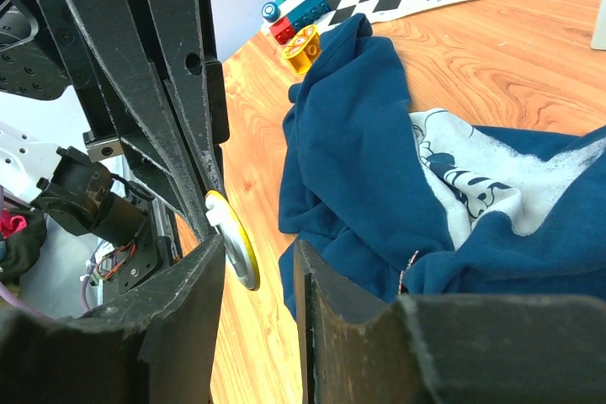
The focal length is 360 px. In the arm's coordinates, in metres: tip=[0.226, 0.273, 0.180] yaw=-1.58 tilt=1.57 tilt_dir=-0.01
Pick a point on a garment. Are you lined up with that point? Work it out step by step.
Garment: at (503, 199)
Going straight down, the gripper lands at: (258, 243)
Offset right in the image ≈ 0.099 m
Offset up in the image ≈ 0.045 m
Image right, in the arm's axes = (cos(yaw), sin(yaw)) = (cos(-1.58), sin(-1.58)) = (-0.009, -1.000)
Image up, in the arm's axes = (-sin(yaw), cos(yaw)) = (1.000, -0.009)
Move = offset right · image right + offset up · image up = 0.099 · (-0.009, -1.000) + 0.045 · (1.000, -0.009) = (0.044, -0.099) m
Target = tip + move = (0.226, 0.273) + (0.044, -0.099) = (0.270, 0.174) m
Distance to move = √(0.044² + (-0.099)²) = 0.108 m
Lined up (within 0.02 m)? 0.108 ≥ 0.02, so no
